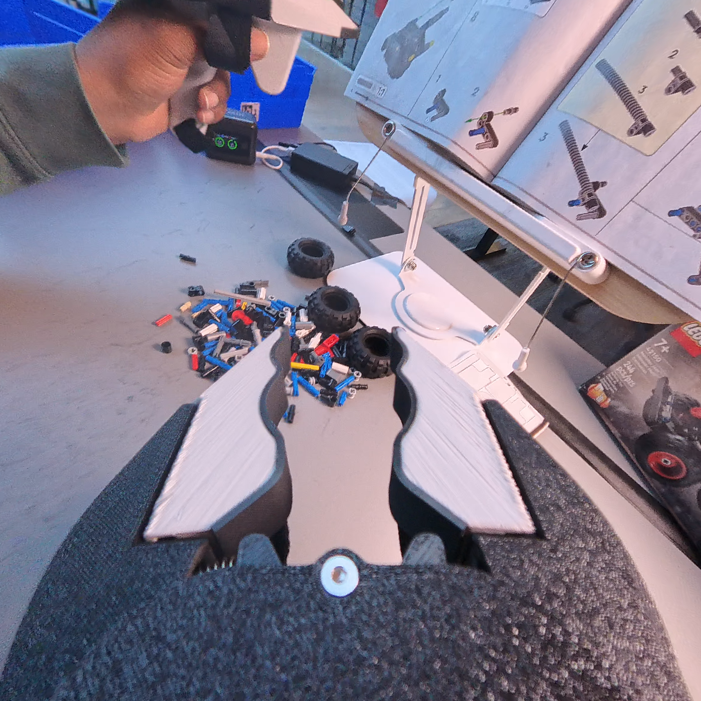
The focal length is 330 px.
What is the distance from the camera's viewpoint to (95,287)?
0.30m

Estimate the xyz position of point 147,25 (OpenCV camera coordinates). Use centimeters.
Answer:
(-13.1, -20.6, 21.7)

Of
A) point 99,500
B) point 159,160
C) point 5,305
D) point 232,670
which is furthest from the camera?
point 159,160

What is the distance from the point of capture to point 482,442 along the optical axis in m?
0.08

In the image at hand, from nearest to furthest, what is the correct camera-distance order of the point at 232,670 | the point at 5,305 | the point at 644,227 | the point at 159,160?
the point at 232,670 < the point at 644,227 < the point at 5,305 < the point at 159,160

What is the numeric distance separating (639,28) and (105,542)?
1.113 feet

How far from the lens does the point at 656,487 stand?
1.053ft

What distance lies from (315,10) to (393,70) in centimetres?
9.0

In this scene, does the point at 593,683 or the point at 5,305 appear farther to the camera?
the point at 5,305

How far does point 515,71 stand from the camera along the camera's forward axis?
23.1 centimetres

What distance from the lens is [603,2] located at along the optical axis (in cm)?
21.2

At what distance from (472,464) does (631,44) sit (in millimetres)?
280

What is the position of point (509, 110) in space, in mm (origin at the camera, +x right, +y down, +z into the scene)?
(108, -163, 238)

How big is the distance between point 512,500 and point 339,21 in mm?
312

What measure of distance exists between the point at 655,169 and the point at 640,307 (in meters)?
0.08

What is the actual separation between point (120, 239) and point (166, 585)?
1.313ft

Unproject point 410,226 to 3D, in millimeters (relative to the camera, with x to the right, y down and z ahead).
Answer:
(66, -136, 377)

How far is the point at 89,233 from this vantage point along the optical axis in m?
0.34

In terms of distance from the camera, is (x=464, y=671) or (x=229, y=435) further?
(x=229, y=435)

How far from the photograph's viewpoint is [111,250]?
0.34 m

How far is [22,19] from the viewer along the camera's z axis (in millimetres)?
490

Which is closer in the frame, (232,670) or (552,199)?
(232,670)

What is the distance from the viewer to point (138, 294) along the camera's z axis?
0.31 metres
